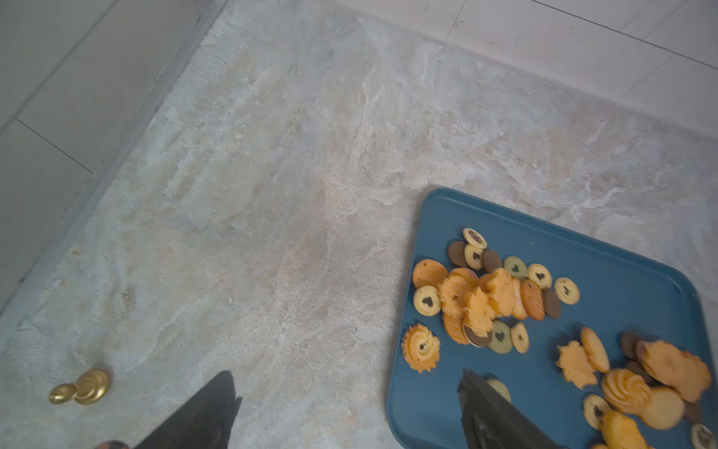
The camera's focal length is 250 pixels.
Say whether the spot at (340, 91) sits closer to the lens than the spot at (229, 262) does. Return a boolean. false
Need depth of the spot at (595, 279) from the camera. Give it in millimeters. about 311 millimeters
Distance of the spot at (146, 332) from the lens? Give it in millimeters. about 229 millimeters
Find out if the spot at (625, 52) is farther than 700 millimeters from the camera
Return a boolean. false
